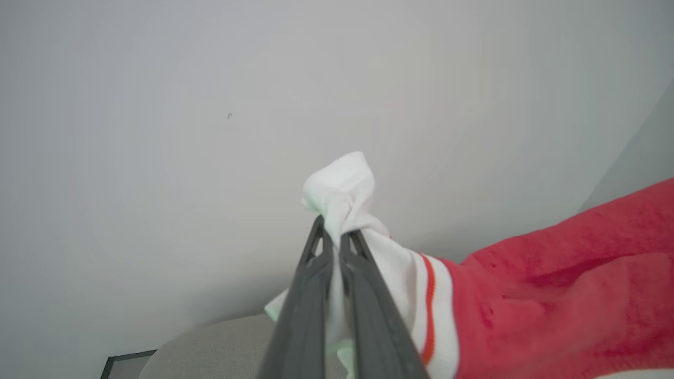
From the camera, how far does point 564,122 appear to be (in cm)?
38.6

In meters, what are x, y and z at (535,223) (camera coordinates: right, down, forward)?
(0.405, 0.081, 0.518)

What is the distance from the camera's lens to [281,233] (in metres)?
0.472

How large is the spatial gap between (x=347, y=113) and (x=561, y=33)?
0.297 m

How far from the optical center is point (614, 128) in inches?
15.74

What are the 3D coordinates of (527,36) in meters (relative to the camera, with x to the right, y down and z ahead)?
(0.246, -0.191, 0.321)

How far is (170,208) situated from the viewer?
16.25 inches

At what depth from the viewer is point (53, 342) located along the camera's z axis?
0.575 meters

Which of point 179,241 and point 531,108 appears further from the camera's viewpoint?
point 179,241

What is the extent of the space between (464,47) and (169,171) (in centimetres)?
43.3

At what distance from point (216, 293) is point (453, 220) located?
1.696 ft

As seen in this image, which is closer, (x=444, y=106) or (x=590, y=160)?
(x=444, y=106)

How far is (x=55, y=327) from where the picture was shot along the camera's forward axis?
1.879 ft

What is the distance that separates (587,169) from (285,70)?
0.539m

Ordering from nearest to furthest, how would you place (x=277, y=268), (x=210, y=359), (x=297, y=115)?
(x=297, y=115), (x=210, y=359), (x=277, y=268)

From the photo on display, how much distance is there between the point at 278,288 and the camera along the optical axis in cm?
56.5

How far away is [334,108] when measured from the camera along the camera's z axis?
1.131 feet
